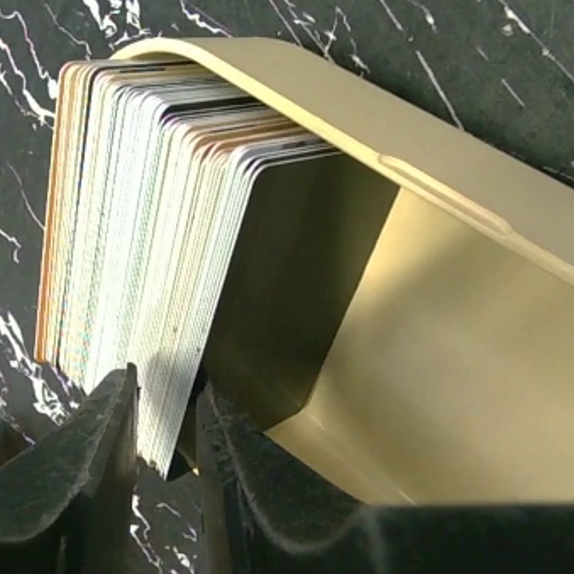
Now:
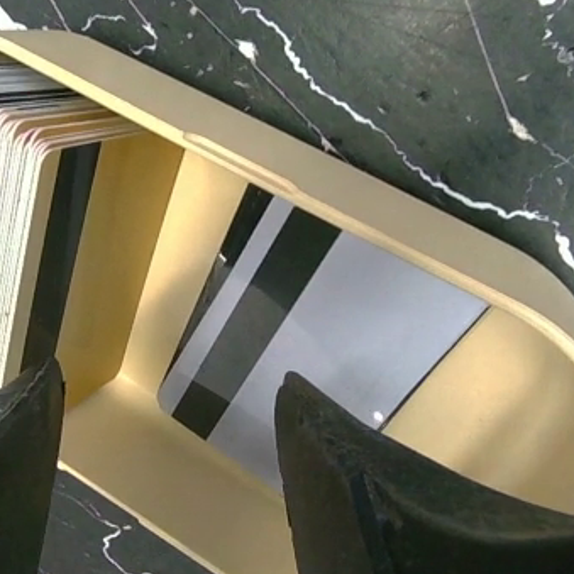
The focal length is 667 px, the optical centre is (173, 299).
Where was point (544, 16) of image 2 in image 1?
out of view
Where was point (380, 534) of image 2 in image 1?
on the gripper
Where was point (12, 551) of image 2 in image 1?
on the gripper
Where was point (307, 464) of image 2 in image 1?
on the gripper
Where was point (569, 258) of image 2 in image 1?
out of view
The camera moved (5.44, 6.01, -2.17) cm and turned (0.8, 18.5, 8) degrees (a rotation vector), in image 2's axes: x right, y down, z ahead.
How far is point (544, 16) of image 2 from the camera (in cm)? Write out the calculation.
In image 1: out of view, so can't triangulate
Estimated depth ~ 13.5 cm
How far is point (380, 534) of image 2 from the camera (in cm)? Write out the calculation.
In image 1: it moves with the camera, so can't triangulate
Estimated depth ~ 7.4 cm
